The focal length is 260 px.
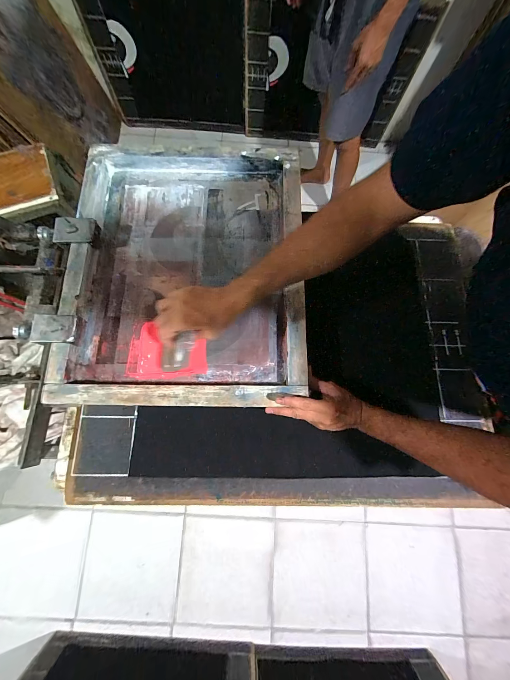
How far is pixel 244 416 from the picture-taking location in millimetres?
537

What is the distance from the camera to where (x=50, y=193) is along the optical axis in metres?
0.803

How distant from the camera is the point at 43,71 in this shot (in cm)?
108.8

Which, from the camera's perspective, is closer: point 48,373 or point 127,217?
point 48,373

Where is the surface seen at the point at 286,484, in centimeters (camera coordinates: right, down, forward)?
(5.7, 26.3, 46.9)

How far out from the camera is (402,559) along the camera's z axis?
44.94 inches

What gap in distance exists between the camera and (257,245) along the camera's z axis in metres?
0.561

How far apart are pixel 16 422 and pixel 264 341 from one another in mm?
487

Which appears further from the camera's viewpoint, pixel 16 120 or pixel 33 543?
pixel 33 543

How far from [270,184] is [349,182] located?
78.2 cm

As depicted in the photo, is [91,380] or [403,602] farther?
[403,602]

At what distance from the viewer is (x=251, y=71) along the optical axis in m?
1.273

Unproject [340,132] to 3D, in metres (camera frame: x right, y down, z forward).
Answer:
(0.316, -0.764, 0.950)

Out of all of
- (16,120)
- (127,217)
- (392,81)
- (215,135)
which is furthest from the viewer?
(215,135)

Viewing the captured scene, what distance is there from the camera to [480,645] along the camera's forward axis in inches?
42.13

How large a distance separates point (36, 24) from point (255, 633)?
8.744 feet

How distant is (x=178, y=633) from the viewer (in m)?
1.054

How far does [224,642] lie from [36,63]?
2.484 metres

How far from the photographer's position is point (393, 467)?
47.6 centimetres

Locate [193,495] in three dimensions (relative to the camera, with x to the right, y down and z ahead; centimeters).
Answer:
(-10.8, 27.6, 45.7)

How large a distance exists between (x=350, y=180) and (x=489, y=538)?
68.45 inches

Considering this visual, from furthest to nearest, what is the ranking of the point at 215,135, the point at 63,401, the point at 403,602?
1. the point at 215,135
2. the point at 403,602
3. the point at 63,401

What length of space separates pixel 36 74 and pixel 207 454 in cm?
163.3
